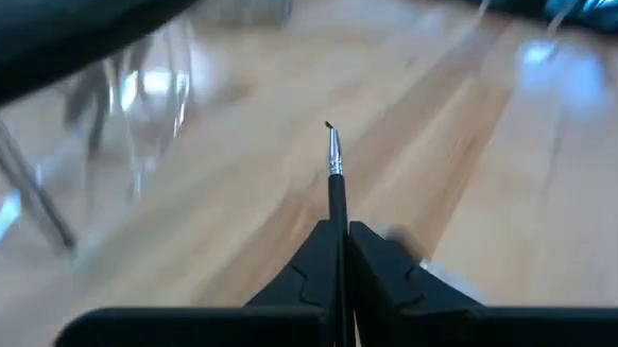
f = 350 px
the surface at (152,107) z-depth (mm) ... 249
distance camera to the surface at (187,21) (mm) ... 388
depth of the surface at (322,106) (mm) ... 274
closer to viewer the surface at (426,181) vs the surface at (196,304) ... surface at (196,304)
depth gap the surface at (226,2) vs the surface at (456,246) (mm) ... 199
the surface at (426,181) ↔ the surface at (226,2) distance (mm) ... 299
